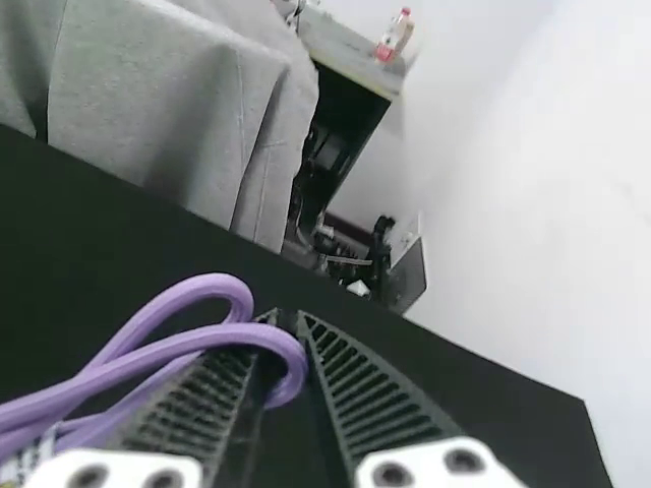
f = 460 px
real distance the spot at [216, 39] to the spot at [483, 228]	779mm.
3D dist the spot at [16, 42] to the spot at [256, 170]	359mm.
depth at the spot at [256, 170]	717mm.
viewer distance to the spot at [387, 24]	1797mm.
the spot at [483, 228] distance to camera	1124mm.
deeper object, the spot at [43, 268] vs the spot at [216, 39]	The spot at [216, 39].
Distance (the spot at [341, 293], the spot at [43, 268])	329mm.
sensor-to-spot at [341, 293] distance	589mm.
